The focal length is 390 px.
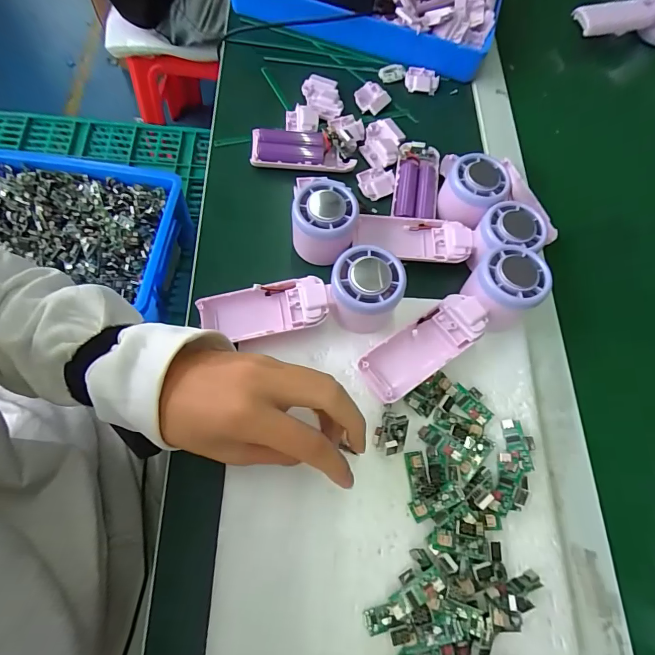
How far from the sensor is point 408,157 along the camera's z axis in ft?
1.322

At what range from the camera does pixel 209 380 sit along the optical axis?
23.1 cm

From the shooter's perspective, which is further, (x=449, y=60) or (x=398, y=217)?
(x=449, y=60)

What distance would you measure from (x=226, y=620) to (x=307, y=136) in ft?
1.362

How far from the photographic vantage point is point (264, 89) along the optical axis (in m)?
0.489

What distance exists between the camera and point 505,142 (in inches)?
21.71

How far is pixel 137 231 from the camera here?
0.608 meters

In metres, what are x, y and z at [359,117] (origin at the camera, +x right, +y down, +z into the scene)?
(0.035, -0.231, 0.432)

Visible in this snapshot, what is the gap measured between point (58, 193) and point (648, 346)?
1007 millimetres

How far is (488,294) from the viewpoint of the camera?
31.0 centimetres

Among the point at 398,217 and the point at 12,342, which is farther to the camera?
the point at 398,217

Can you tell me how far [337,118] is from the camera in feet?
1.391

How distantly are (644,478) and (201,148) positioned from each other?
1038 mm

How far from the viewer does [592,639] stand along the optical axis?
0.282 metres

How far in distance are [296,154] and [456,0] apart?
0.270 m

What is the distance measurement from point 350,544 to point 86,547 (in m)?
0.241

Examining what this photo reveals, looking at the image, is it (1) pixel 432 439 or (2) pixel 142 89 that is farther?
(2) pixel 142 89

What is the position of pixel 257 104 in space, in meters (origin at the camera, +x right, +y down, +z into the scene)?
(-0.091, -0.291, 0.511)

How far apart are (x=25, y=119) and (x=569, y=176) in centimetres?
114.0

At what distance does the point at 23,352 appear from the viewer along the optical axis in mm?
268

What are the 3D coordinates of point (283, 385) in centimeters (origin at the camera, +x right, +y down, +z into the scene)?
(-2.6, 3.3, 22.7)

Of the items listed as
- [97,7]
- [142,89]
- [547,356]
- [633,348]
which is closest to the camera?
[547,356]

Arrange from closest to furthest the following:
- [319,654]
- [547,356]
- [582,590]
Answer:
[319,654]
[582,590]
[547,356]
